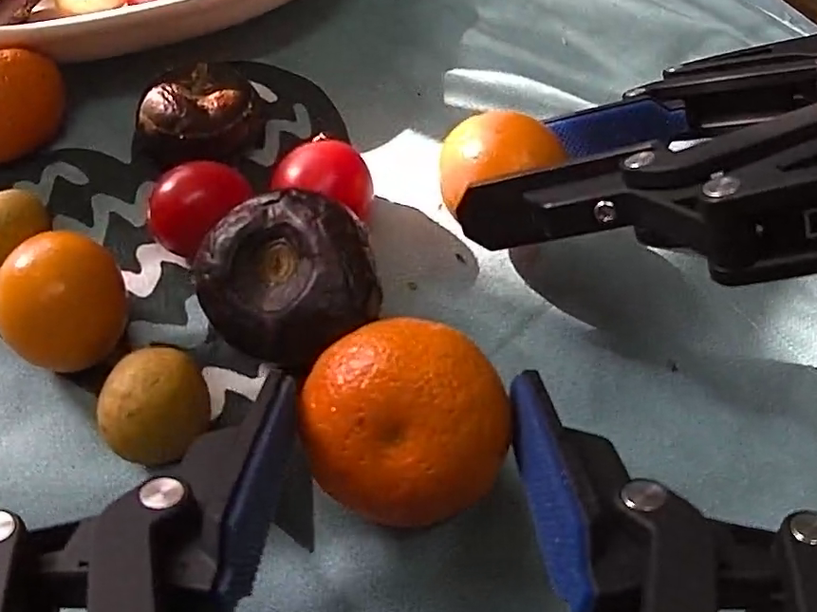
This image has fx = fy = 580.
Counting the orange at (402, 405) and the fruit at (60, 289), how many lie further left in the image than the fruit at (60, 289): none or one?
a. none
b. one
a. none
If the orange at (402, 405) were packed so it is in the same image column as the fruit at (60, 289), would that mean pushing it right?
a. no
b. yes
a. no
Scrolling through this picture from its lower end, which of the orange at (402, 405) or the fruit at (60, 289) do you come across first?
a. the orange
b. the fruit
a. the orange
